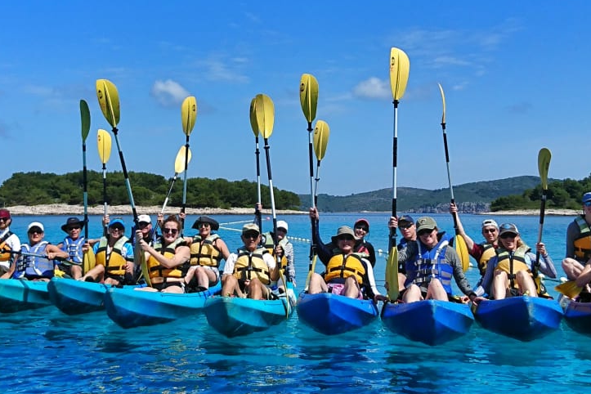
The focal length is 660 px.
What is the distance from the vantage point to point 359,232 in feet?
38.3

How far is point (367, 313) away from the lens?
9.93 meters

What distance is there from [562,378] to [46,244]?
986 centimetres

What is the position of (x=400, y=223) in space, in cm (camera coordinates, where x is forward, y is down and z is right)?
(1034, 42, 163)

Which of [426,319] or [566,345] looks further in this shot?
[566,345]

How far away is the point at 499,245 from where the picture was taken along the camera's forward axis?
10832 mm

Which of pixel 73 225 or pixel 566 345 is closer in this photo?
pixel 566 345

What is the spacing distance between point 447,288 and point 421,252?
2.24 feet

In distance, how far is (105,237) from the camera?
13061 millimetres

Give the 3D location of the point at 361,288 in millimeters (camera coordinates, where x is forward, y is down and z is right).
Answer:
(10704, 1497, 1067)

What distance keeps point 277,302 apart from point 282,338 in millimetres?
919

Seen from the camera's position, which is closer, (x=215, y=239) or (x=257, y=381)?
(x=257, y=381)

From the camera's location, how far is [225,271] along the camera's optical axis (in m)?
11.1

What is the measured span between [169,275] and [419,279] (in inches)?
177

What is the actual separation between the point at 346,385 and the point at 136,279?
18.9 feet

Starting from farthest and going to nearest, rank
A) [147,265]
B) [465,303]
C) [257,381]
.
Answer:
[147,265] > [465,303] > [257,381]

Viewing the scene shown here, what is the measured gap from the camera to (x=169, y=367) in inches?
349

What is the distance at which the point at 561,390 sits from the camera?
8048 millimetres

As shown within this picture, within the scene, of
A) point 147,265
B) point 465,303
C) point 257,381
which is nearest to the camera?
point 257,381

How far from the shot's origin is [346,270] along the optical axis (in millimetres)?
10472

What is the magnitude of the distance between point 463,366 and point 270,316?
3036 millimetres

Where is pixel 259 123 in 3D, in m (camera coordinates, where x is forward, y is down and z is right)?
(14.05, -1.58, -0.78)

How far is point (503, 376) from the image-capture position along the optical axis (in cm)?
872
